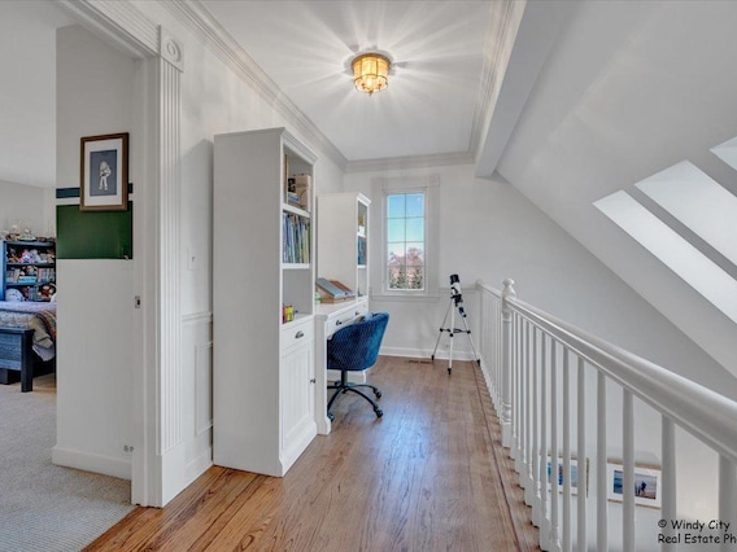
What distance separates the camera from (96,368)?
6.47 ft

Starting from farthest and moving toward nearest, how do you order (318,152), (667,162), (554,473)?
(318,152) → (667,162) → (554,473)

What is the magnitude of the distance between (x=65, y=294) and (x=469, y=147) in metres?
3.82

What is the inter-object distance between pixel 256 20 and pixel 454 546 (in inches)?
106

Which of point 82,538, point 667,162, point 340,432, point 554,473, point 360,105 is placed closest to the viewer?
point 554,473

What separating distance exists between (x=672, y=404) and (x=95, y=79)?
105 inches

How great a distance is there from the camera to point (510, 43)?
6.19 ft

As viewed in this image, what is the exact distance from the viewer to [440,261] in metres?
4.54

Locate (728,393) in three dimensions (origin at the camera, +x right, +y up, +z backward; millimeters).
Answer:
(3035, -991, -3288)

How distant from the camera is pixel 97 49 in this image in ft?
6.38

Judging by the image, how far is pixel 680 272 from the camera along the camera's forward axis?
108 inches

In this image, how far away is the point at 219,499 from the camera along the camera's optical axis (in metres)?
1.81

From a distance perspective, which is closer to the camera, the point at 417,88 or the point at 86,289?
the point at 86,289

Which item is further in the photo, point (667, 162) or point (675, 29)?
point (667, 162)

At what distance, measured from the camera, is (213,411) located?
212 cm

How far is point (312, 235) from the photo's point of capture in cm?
256

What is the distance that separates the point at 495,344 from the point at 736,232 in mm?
1544

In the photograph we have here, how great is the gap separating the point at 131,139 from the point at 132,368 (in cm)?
115

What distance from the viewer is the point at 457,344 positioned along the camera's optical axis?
14.7 ft

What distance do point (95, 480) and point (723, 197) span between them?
374cm

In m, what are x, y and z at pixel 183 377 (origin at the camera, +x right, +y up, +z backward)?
(-0.95, -0.52, -1.90)

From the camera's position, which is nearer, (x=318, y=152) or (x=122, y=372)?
(x=122, y=372)

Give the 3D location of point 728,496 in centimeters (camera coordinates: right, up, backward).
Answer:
(51, -31, -55)
